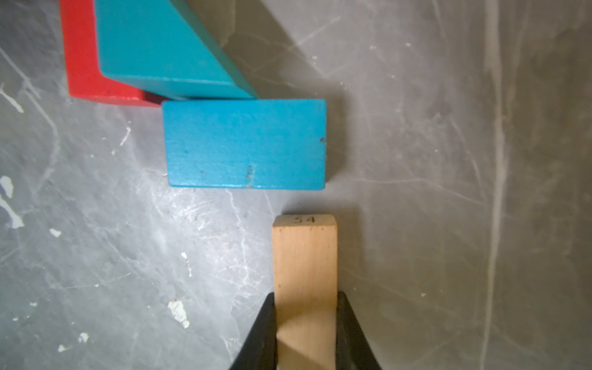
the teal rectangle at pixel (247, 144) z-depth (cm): 7.4
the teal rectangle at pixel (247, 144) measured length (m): 0.059
